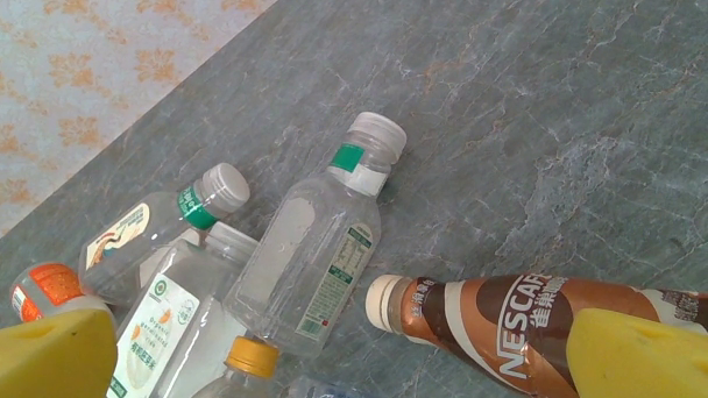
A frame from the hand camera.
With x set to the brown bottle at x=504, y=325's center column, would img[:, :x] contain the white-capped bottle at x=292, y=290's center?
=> Yes
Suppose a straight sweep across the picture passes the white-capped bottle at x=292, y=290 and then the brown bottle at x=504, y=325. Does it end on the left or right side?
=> Right
